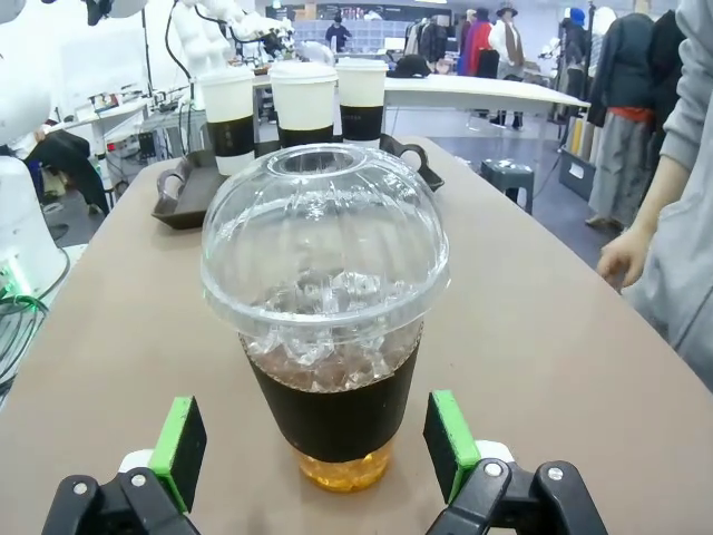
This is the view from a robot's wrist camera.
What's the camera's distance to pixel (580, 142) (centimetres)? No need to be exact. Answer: About 278 centimeters
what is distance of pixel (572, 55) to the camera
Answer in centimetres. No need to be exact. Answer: About 338 centimeters
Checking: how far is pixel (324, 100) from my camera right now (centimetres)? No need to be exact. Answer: About 48 centimeters
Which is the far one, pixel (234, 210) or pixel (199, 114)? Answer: Pixel (199, 114)
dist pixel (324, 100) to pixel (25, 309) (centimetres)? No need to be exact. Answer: About 62 centimeters
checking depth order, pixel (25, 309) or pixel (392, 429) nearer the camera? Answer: Pixel (392, 429)
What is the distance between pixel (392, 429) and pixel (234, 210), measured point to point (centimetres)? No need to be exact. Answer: About 12 centimeters
